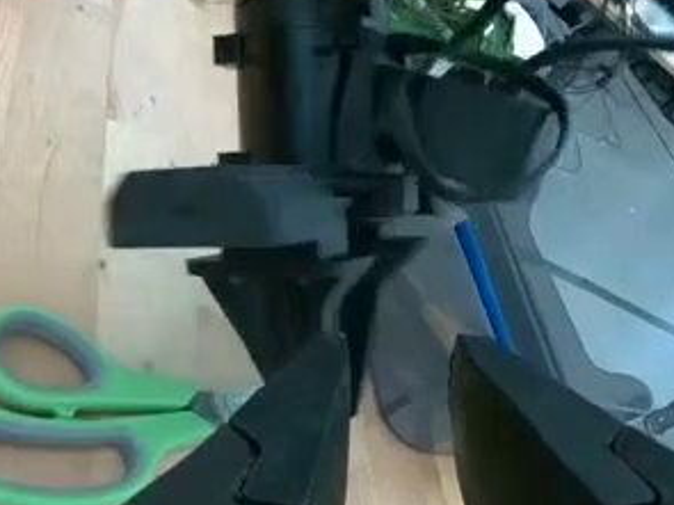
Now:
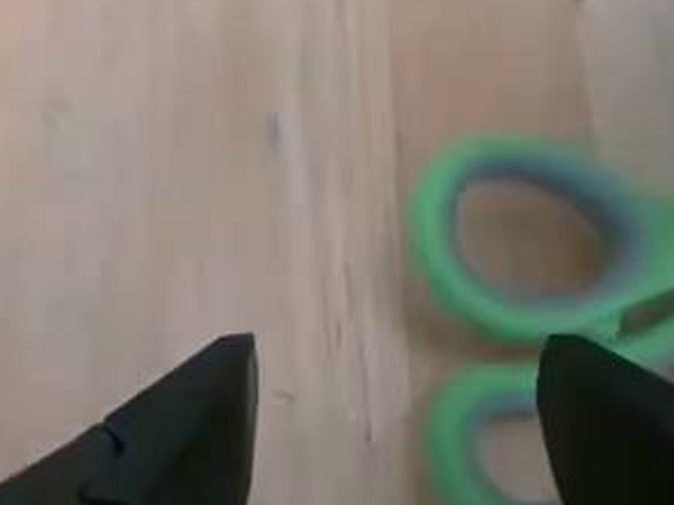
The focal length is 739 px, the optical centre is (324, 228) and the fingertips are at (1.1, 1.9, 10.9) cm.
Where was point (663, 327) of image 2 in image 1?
[100, 421]
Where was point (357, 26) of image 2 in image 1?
out of view
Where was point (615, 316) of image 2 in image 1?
[73, 408]
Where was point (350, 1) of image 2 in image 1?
out of view
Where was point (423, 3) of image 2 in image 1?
[9, 244]
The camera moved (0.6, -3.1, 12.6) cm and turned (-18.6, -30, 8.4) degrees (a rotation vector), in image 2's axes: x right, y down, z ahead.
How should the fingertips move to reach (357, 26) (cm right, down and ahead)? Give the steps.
Match in image 1: out of view, so can't triangulate
Estimated depth ≈ 16.9 cm
Right of the camera = (x - centre x) × depth / focal length = (357 - 324) × 16.9 / 739 = 0.8 cm
Down from the camera = (y - centre y) × depth / focal length = (26 - 228) × 16.9 / 739 = -4.6 cm
From the fingertips = (right, down, depth) - fingertips = (0.8, -4.6, 16.9) - (1.1, 1.9, 10.9) = (-0.3, -6.5, 6.0) cm
Between the fingers? no
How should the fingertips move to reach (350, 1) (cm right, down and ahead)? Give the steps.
Match in image 1: out of view, so can't triangulate
Estimated depth ≈ 17.1 cm
Right of the camera = (x - centre x) × depth / focal length = (350 - 324) × 17.1 / 739 = 0.6 cm
Down from the camera = (y - centre y) × depth / focal length = (1 - 228) × 17.1 / 739 = -5.3 cm
From the fingertips = (right, down, depth) - fingertips = (0.6, -5.3, 17.1) - (1.1, 1.9, 10.9) = (-0.5, -7.2, 6.2) cm
Between the fingers? no
